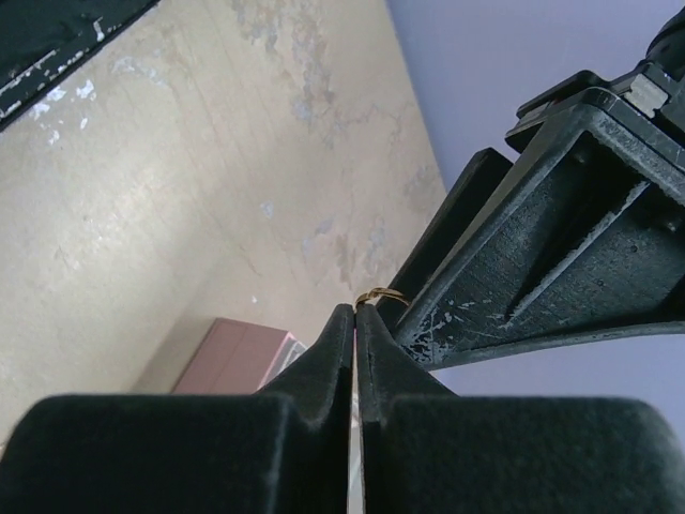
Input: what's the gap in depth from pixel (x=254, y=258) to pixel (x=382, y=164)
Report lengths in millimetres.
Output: 186 mm
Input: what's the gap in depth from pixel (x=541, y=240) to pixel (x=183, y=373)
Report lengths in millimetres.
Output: 245 mm
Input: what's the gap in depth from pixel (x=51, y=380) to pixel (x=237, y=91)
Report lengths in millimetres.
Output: 108 mm
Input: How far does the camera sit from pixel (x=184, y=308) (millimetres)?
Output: 367 mm
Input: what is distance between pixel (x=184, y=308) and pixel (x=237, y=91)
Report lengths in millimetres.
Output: 185 mm
